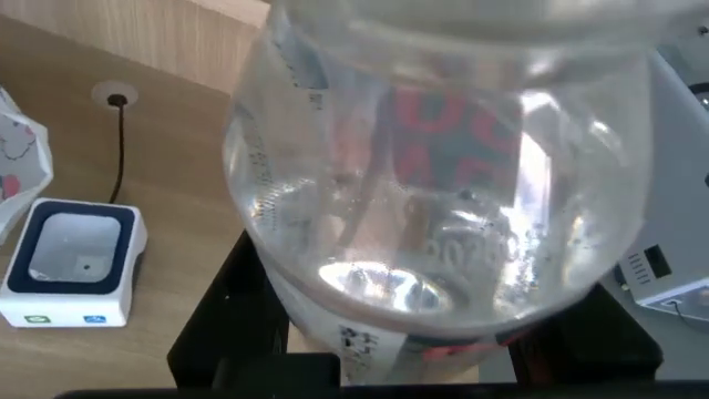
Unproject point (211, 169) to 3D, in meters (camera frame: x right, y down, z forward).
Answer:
(-0.223, -0.046, 0.561)

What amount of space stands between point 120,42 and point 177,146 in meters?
0.176

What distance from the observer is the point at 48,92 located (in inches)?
20.40

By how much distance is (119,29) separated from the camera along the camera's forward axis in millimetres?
520

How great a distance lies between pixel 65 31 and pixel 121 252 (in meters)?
0.393

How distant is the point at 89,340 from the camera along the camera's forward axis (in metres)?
0.376

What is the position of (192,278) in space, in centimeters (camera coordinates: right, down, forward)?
(-20.6, 10.3, 45.8)

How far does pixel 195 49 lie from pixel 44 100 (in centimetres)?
22.4

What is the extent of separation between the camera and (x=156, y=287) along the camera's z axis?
1.420 feet

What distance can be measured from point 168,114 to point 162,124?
0.026 m

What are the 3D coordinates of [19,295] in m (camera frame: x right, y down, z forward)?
(-0.304, 0.089, 0.323)

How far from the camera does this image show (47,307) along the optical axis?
0.332 meters

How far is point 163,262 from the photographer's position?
0.454 meters

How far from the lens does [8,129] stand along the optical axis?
1.241 feet

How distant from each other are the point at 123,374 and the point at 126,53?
0.461 m

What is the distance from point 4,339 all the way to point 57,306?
0.079 metres

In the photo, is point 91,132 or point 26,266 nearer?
point 26,266

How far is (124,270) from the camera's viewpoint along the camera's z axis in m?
0.366

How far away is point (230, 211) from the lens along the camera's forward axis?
1.752ft

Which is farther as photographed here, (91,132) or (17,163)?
(91,132)

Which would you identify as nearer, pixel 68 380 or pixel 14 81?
pixel 68 380
